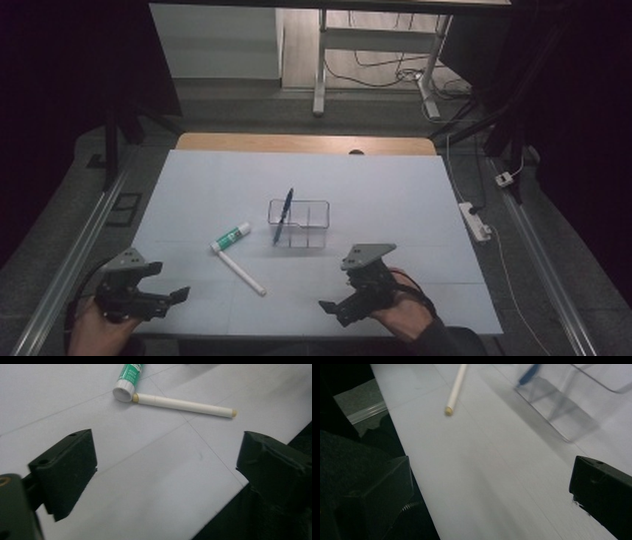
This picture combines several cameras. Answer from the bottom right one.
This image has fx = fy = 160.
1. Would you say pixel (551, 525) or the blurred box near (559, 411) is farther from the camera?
It's the blurred box near (559, 411).
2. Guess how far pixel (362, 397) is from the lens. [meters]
I'd estimate 1.010 meters.
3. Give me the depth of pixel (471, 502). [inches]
Estimated at 7.3 inches.
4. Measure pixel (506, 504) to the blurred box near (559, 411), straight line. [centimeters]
Roughly 15.9 centimeters in a straight line.
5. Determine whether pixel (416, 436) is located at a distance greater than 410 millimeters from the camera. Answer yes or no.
No.
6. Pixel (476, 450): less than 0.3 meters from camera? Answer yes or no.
Yes.
